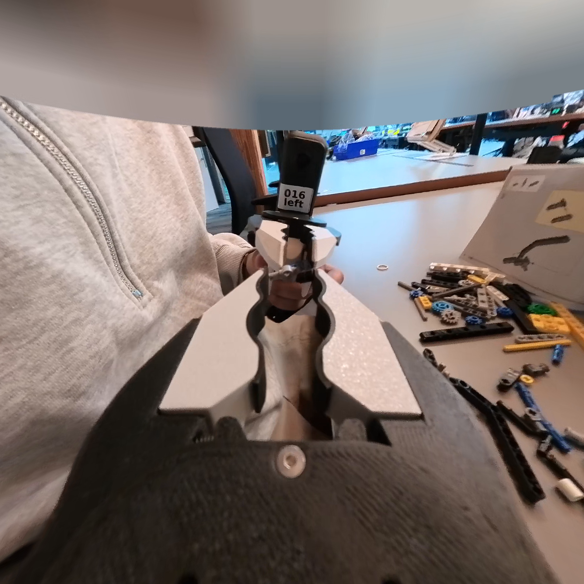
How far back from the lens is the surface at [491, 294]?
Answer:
Along the camera's viewing axis, the surface at [491, 294] is 11.4 inches out.
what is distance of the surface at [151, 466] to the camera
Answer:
The camera sees the surface at [151, 466] at a depth of 2.1 inches.
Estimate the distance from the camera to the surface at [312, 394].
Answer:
The depth of the surface at [312, 394] is 8.7 inches.
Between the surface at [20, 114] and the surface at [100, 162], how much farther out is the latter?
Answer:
The camera's distance to the surface at [100, 162] is greater than its distance to the surface at [20, 114] by 1.6 inches.
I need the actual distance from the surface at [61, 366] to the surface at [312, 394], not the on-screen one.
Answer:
Going straight from the surface at [61, 366] to the surface at [312, 394] covers 6.9 inches.
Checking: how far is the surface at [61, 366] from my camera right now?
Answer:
Seen from the camera, the surface at [61, 366] lies at a depth of 4.3 inches.
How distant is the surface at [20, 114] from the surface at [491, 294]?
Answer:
Straight-line distance, the surface at [491, 294] to the surface at [20, 114]: 16.4 inches.
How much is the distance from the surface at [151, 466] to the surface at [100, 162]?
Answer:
The 3D distance between the surface at [151, 466] and the surface at [100, 162] comes to 7.3 inches.
